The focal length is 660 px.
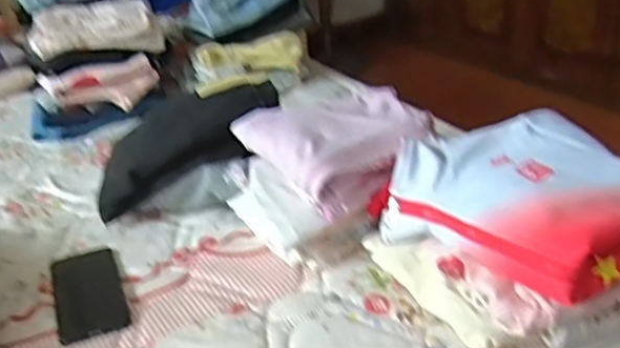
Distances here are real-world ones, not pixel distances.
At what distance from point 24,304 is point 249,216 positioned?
0.28m

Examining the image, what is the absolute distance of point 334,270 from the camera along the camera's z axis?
765 mm

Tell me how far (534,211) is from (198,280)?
0.37 metres

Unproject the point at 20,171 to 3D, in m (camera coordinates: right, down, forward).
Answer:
(-0.474, -0.004, 1.038)

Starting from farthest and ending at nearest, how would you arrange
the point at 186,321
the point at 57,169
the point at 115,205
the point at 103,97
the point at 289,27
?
the point at 289,27
the point at 103,97
the point at 57,169
the point at 115,205
the point at 186,321

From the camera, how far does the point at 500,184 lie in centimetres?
68.0

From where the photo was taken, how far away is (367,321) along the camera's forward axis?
0.70m

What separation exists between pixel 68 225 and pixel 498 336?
57.2 centimetres

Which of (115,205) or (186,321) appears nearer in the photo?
(186,321)

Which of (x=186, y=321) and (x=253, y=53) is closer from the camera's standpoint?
(x=186, y=321)

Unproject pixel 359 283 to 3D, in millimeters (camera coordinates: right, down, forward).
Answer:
(55, 123, 746)

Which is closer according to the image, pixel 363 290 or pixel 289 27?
pixel 363 290

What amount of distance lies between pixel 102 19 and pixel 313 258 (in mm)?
657

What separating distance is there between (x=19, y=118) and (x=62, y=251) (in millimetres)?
528

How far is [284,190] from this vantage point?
0.78 m

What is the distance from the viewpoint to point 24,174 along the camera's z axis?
1027 mm

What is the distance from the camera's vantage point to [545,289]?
0.63 m

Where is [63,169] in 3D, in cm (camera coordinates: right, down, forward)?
(-39.7, -0.7, 102.7)

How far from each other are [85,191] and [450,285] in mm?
559

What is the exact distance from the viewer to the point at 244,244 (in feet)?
2.67

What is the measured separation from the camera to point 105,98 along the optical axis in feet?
3.79

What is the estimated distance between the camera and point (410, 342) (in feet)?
2.23

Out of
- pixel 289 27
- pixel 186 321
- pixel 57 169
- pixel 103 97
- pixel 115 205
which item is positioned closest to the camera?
pixel 186 321
